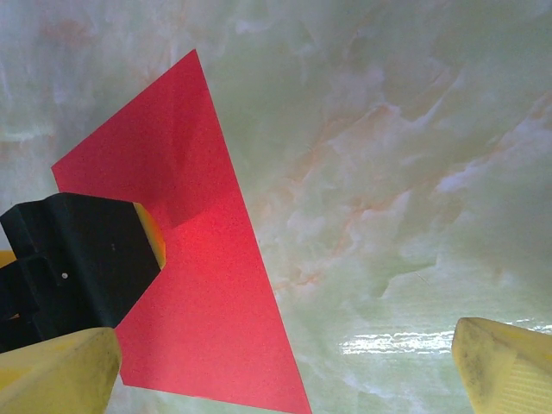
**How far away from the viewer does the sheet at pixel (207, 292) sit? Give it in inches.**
7.9

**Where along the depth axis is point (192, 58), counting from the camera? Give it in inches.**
6.7

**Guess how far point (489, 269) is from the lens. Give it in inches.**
4.5

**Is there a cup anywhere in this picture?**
No, there's no cup.

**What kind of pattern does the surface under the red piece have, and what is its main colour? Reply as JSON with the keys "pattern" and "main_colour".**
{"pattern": "marbled", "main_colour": "pale green"}

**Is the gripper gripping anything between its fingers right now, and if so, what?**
No, the fingers are spread wide apart with nothing gripped between them.

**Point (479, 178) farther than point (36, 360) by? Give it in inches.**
1.5

